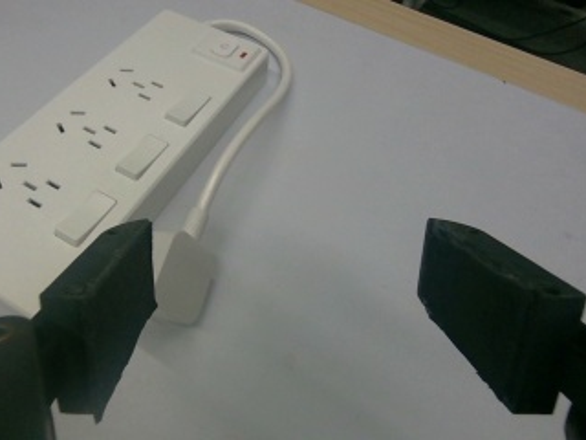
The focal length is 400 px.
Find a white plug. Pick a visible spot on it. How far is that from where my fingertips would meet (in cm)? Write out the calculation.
Where the fingertips would meet: pixel (281, 242), depth: about 11.2 cm
White plug: pixel (184, 263), depth: about 17.1 cm
Ahead = object depth - fingertip depth = 17.1 - 11.2 = 5.9 cm
Right of the fingertips: about -3.7 cm
Down from the fingertips: about 1.2 cm
Straight-line distance = sqrt(ahead^2 + right^2 + down^2) = sqrt(5.9^2 + (-3.7)^2 + 1.2^2) = 7.1 cm
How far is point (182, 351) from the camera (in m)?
0.182
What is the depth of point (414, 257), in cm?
21.6
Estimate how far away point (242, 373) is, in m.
0.178
